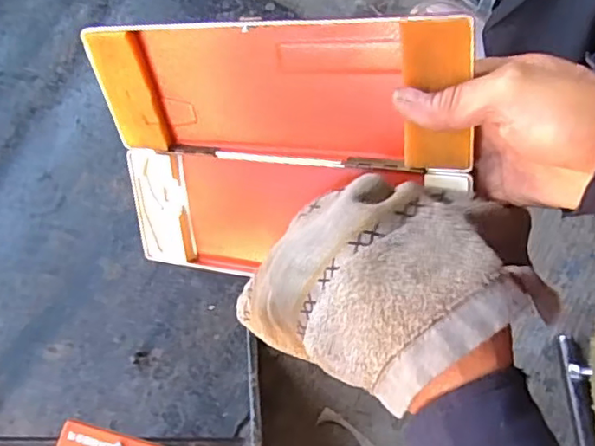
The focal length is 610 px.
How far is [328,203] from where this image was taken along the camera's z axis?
0.355 m

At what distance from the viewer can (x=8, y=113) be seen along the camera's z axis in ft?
2.703

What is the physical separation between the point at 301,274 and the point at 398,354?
74 mm

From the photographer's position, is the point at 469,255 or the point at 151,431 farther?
the point at 151,431

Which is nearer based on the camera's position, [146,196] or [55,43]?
[146,196]

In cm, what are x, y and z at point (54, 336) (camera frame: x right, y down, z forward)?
(-29.0, 13.6, 73.2)

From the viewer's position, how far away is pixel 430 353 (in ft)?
0.948

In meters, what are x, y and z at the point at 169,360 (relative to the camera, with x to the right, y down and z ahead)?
(-0.149, 0.161, 0.712)

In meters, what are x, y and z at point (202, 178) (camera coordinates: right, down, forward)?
(-0.067, -0.031, 0.428)

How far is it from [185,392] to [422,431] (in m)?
0.453

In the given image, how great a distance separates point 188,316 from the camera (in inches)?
28.74

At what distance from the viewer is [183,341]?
2.353ft

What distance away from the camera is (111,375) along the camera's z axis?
710 mm

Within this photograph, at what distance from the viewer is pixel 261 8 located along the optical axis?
859 millimetres

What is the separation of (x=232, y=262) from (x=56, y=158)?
0.463 metres

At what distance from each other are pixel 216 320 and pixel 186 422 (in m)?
0.118

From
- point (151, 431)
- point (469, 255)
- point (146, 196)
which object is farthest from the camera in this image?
point (151, 431)

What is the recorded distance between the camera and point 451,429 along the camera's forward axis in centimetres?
28.5

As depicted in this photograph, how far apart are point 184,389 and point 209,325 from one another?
0.078 meters

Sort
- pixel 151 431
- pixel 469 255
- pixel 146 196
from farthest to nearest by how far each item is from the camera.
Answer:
pixel 151 431, pixel 146 196, pixel 469 255

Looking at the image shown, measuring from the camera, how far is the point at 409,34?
0.307 meters

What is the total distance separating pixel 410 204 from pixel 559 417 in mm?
456

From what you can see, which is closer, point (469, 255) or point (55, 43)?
point (469, 255)
